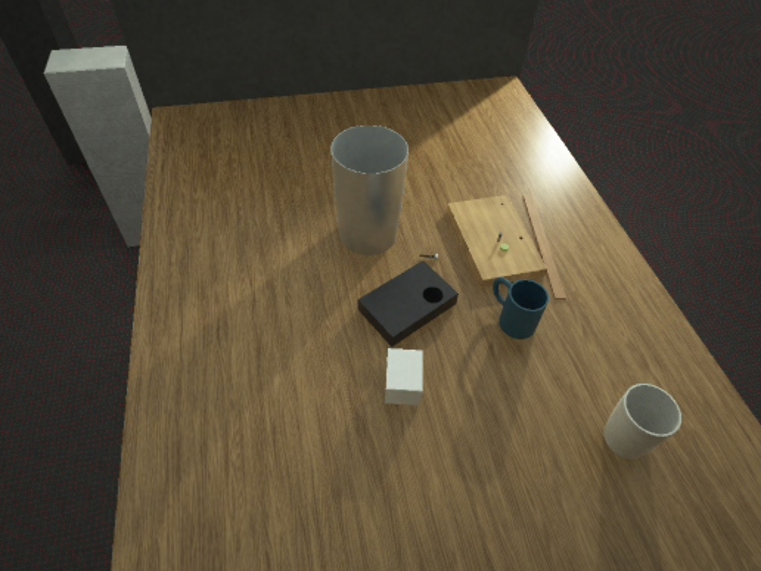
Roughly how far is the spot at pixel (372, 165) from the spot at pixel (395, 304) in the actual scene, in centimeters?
28
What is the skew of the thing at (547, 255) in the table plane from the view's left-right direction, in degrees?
88
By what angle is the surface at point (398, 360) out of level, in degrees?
0
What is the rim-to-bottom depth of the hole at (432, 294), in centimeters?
3
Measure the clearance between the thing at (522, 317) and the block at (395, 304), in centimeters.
6
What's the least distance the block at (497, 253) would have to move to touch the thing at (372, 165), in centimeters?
12
